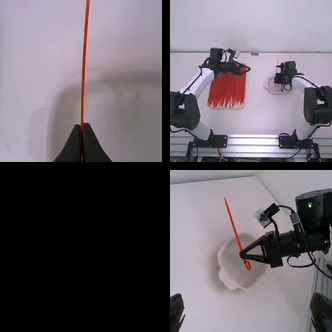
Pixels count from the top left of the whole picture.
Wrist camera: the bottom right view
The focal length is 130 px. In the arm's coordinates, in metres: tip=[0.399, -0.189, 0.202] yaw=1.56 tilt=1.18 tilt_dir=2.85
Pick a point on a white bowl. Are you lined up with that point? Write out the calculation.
White bowl: pixel (226, 277)
Where the gripper would land if lowered straight down: (178, 330)
Offset right in the picture ≈ 0.073 m
Offset up in the picture ≈ 0.116 m
Picture right, in the arm's axes = (cos(yaw), sin(yaw)) = (cos(1.56), sin(1.56)) = (0.011, 1.000)
Picture up, in the arm's axes = (-sin(yaw), cos(yaw)) = (-1.000, 0.011)
Move = offset right × picture right + offset up × picture up = 0.073 × (0.011, 1.000) + 0.116 × (-1.000, 0.011) = (-0.115, 0.074) m
Target = tip + move = (0.399, -0.189) + (-0.115, 0.074) = (0.284, -0.115) m
Distance to move = √((-0.115)² + 0.074²) = 0.137 m
Lined up (within 0.02 m)? 0.137 ≥ 0.02, so no
